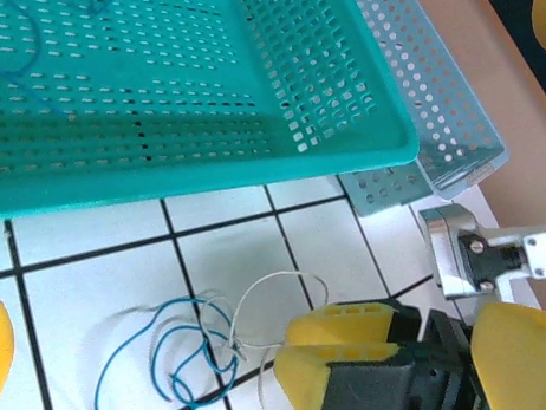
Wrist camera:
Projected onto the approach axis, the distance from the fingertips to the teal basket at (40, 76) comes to 0.227 meters.
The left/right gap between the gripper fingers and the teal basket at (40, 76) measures 0.129 meters to the left.
